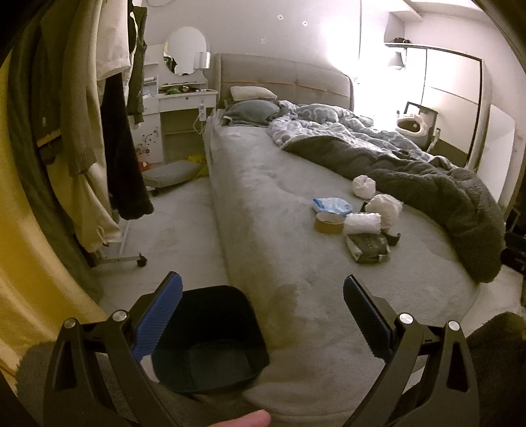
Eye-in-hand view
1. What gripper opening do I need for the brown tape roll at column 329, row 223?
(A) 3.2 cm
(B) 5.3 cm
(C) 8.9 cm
B
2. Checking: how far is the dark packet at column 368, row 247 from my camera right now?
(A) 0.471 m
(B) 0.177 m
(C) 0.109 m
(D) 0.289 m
D
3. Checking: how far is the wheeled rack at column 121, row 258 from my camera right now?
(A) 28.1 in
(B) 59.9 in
A
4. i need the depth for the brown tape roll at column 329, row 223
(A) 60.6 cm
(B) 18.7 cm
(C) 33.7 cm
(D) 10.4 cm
C
